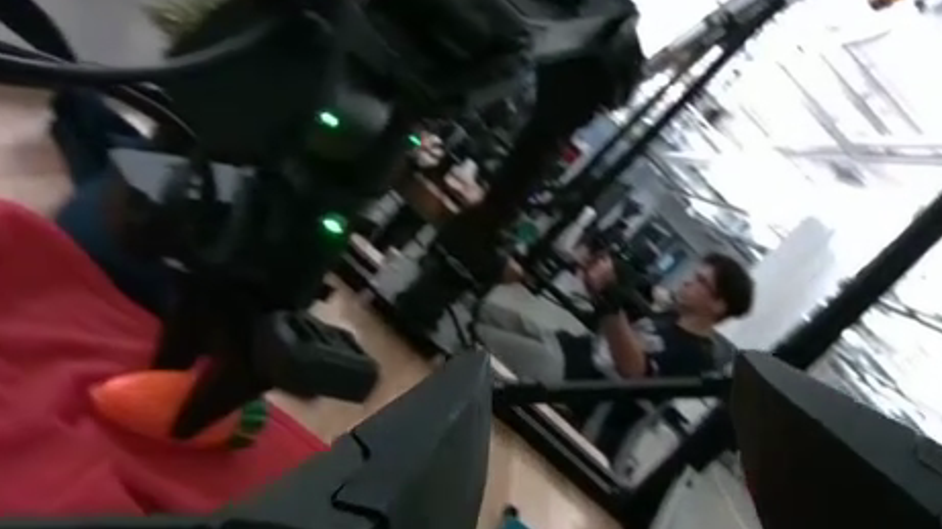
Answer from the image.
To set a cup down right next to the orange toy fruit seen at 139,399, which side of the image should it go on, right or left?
left
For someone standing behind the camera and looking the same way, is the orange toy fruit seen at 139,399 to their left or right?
left
